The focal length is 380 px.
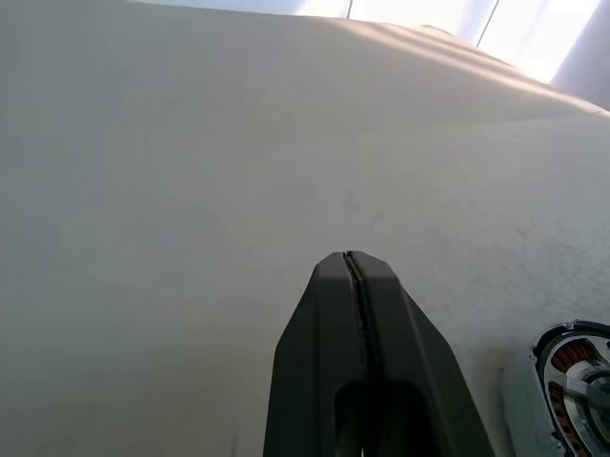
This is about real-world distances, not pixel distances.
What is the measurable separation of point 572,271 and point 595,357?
117mm

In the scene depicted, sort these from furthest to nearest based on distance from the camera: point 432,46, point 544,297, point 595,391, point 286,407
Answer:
point 432,46
point 544,297
point 595,391
point 286,407

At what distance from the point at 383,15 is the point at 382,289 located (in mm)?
840

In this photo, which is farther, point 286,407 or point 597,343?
point 597,343

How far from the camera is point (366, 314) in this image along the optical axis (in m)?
0.068

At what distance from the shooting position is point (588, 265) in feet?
0.927

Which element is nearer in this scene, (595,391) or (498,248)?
(595,391)

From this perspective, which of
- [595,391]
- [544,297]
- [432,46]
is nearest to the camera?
[595,391]

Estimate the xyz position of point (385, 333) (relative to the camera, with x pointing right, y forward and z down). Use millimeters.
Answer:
(14, 64, 17)

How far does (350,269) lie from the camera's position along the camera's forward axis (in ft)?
0.271

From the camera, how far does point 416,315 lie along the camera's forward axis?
0.228 feet

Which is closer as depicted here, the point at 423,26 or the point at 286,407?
the point at 286,407

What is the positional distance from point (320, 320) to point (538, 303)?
0.228 metres

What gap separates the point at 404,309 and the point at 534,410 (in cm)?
14.0

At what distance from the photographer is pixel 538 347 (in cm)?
17.9

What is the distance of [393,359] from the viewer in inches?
2.37

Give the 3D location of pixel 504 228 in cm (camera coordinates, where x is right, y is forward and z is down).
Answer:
(15.6, 29.3, -0.3)

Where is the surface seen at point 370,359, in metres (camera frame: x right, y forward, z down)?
(0.011, 0.062, 0.021)

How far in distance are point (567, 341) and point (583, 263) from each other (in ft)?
0.450

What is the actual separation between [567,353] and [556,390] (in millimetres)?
23

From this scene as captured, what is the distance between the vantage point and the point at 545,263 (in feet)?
0.892

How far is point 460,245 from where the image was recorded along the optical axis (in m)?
0.262

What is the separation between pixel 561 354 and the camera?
6.90 inches
